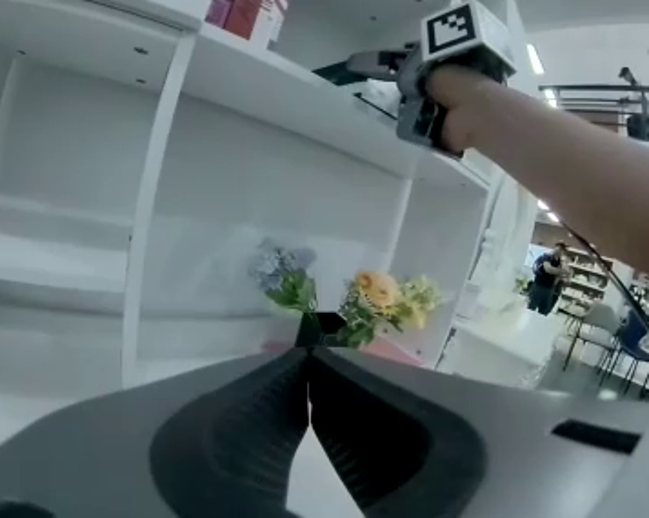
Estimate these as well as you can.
Point (304,469) and point (371,315): how much farther off is the second one?
~10.3 cm

Point (106,68) and point (309,440): how much farther off is the second one?
~16.6 cm

Point (459,95) and point (429,144): how much farther off is the second one?
~4.8 cm

